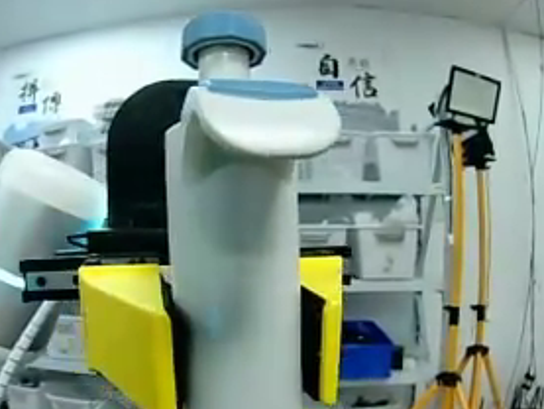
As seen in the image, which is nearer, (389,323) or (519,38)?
(389,323)

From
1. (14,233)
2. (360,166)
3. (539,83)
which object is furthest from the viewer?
(539,83)

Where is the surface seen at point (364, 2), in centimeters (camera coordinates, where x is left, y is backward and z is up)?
(-59.5, -239.1, 130.0)

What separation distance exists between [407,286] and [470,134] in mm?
802

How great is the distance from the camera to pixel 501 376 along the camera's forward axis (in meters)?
2.141

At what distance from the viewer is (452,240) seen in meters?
1.625

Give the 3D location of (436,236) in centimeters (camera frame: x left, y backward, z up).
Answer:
(-89.4, -211.8, -15.4)

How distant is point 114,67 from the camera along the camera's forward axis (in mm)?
2456

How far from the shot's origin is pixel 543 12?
2141 mm

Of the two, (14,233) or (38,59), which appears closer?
(14,233)

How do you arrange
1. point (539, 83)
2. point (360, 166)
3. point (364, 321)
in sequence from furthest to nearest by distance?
1. point (539, 83)
2. point (364, 321)
3. point (360, 166)

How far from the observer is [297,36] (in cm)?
243.1

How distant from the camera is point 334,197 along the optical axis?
2147 mm

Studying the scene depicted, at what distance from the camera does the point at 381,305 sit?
2221mm

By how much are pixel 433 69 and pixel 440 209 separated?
0.973 meters

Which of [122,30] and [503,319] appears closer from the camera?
[503,319]

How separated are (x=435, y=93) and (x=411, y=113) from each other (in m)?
0.223

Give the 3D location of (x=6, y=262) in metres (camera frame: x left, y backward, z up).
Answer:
(0.206, -0.273, -0.039)

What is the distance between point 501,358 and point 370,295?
980 millimetres

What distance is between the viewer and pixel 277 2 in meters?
2.434

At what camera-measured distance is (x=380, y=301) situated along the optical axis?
2.225m

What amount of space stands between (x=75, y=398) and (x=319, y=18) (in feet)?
8.538

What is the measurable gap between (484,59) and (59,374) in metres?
3.307
